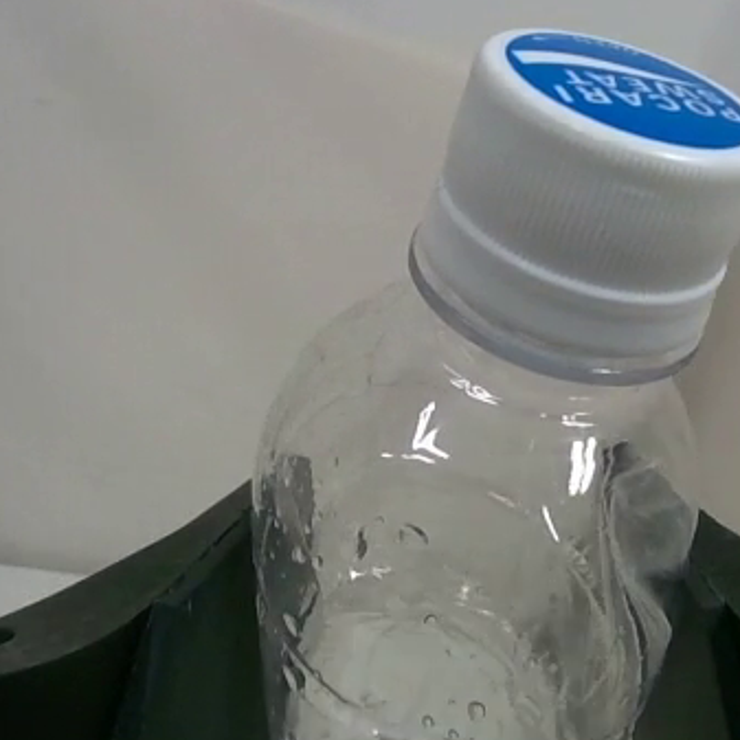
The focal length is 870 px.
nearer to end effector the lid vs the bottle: The bottle.
